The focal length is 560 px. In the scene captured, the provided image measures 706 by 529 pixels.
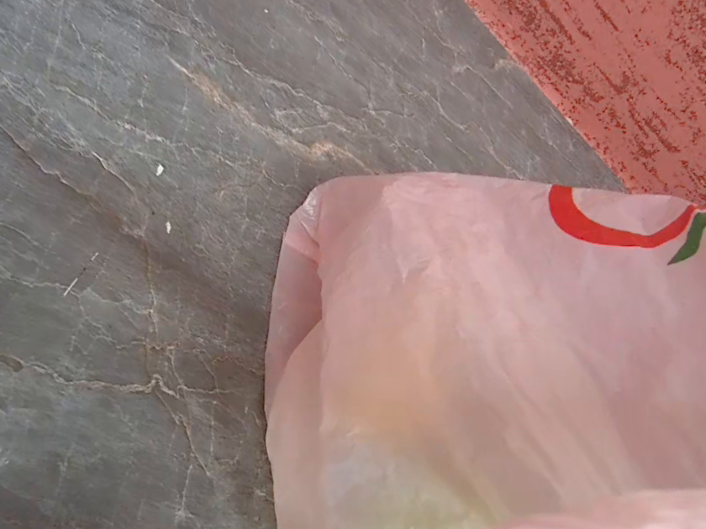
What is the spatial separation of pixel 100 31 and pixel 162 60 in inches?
1.32

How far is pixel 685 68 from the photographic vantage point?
1.947 ft

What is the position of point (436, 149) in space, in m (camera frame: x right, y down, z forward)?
(0.058, -0.077, 0.447)

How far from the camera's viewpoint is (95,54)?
279 millimetres

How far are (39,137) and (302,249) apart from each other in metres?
0.139

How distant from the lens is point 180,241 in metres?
0.269

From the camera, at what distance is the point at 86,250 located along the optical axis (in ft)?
0.773

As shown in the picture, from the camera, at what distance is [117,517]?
201 mm

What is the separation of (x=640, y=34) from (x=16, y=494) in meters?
0.608

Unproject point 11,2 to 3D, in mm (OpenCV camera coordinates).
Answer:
(-160, -114, 259)

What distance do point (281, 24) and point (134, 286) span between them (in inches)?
8.35

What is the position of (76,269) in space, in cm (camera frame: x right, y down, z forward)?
(-11.9, 0.2, 23.0)

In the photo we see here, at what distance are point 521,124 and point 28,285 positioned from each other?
1.482 feet

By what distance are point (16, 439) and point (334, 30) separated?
0.331m

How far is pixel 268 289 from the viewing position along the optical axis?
0.965ft

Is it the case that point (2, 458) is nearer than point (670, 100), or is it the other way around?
point (2, 458)

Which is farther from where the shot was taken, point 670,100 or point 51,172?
point 670,100

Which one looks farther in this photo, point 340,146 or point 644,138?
point 644,138

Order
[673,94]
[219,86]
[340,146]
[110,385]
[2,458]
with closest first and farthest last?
[2,458]
[110,385]
[219,86]
[340,146]
[673,94]

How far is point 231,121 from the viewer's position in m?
0.323

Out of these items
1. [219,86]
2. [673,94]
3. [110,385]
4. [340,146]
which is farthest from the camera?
[673,94]

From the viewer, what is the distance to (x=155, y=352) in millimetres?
239

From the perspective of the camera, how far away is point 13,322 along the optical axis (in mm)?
204
